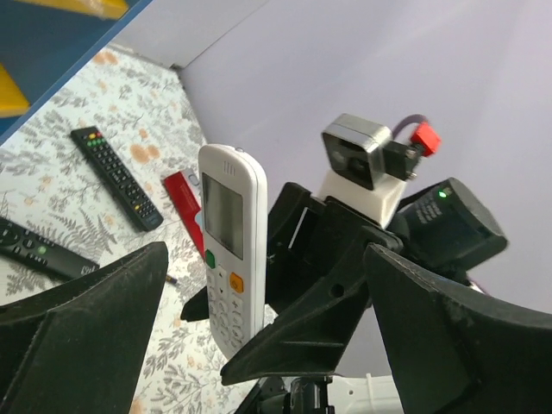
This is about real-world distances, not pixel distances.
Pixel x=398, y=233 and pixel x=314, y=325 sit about 114mm from each other.
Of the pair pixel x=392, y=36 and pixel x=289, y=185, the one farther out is pixel x=392, y=36.
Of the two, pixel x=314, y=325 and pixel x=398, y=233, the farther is pixel x=398, y=233.
